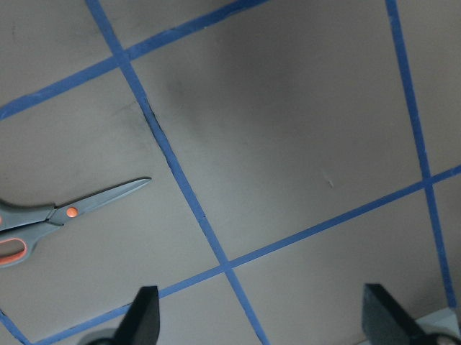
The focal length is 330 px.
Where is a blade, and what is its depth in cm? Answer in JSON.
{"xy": [85, 205], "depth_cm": 32.4}
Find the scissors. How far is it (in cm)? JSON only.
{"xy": [24, 226], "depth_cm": 32.0}
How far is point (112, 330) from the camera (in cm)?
37.9
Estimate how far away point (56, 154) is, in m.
0.308
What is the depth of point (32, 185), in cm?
31.4
